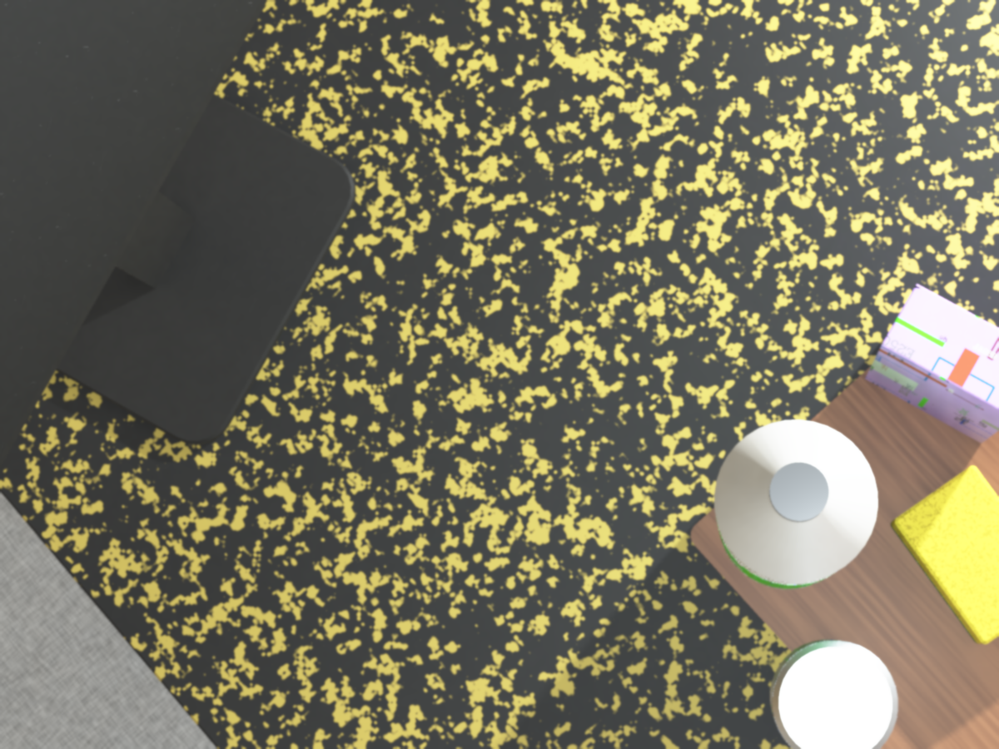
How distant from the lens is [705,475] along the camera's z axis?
1.349m

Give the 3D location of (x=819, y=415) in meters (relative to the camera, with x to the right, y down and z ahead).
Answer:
(0.211, 0.027, 1.344)

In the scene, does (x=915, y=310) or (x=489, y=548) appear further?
(x=489, y=548)

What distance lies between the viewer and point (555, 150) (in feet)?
4.554

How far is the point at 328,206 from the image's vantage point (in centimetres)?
139.1

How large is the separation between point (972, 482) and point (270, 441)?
46.5 cm

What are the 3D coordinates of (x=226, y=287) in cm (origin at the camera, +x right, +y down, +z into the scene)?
(-18.7, -5.9, 139.3)

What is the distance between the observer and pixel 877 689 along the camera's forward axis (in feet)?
3.974

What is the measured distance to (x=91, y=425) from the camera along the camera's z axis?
1.402 m

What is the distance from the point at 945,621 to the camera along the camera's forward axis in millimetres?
1319

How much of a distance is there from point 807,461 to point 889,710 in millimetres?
223

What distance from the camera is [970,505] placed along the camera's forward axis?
1.286m

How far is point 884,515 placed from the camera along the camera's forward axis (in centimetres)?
133.1

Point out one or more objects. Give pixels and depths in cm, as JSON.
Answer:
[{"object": "sponge", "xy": [959, 549], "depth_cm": 128.4}, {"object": "can", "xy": [833, 697], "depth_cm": 121.4}]

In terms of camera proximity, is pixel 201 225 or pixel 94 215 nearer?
pixel 94 215

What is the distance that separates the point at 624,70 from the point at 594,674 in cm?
40.8

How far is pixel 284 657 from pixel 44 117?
1.459 ft
